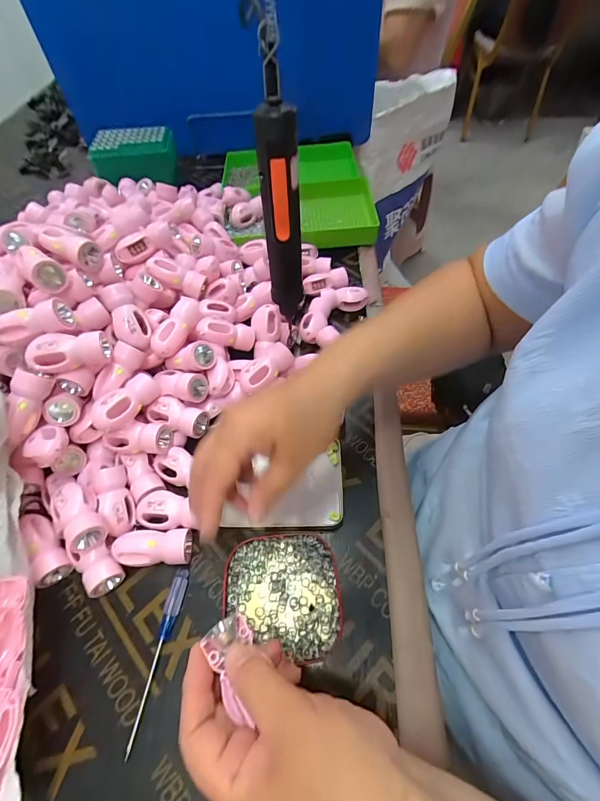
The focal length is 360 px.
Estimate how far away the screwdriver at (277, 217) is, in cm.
33.5
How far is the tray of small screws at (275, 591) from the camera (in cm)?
31.2
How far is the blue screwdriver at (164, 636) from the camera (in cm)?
29.0
